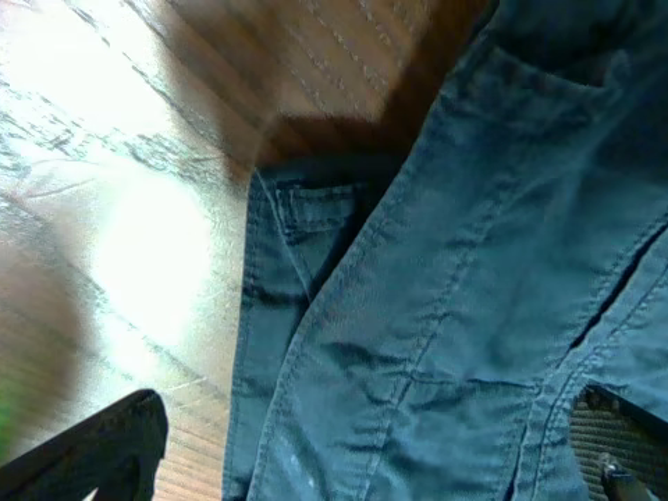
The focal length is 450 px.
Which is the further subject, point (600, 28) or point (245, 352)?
point (245, 352)

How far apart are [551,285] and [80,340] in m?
0.16

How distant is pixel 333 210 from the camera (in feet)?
0.43

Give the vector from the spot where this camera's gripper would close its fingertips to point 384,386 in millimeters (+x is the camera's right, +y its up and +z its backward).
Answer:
(13, -17, -76)

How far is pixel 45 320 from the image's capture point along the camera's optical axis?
14.2 centimetres

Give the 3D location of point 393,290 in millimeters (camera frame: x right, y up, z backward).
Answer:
(20, -13, -149)

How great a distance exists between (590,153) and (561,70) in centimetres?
2.9

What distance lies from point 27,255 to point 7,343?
35 millimetres

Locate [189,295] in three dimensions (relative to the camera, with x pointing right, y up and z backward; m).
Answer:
(-0.044, -0.014, -0.143)

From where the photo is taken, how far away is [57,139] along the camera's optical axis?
11.2 cm

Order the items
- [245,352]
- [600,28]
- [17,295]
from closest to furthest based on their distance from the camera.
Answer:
[600,28] → [17,295] → [245,352]

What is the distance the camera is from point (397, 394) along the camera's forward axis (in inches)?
6.82

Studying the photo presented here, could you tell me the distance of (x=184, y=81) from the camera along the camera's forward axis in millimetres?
108

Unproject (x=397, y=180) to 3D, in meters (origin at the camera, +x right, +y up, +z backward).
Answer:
(0.018, 0.020, -0.127)

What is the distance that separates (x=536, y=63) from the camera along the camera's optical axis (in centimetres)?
11.5

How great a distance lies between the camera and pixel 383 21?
4.14 inches

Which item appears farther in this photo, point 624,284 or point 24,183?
point 624,284

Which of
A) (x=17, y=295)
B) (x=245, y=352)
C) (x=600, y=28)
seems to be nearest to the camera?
(x=600, y=28)

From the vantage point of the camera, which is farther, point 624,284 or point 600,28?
point 624,284

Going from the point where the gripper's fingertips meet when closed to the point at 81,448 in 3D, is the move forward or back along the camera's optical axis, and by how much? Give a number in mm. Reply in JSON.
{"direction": "back", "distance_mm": 23}

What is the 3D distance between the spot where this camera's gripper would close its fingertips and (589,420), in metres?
0.04

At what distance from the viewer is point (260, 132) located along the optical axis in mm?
117

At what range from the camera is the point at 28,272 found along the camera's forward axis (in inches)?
5.18

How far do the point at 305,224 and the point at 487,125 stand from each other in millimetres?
58

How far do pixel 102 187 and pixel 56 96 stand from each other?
2.3 centimetres

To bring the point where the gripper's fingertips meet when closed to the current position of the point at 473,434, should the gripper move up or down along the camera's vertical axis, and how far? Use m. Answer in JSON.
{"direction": "down", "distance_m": 0.046}
